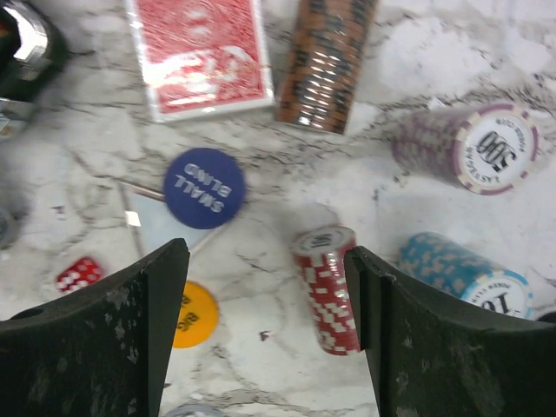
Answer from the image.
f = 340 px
| point column 36, row 223 camera range (cm) | 20.3 |
| camera-to-point column 300, row 316 distance (cm) | 23.5 |
| depth excess of point column 521, row 248 over point column 424, row 312 (cm) | 16.1 |
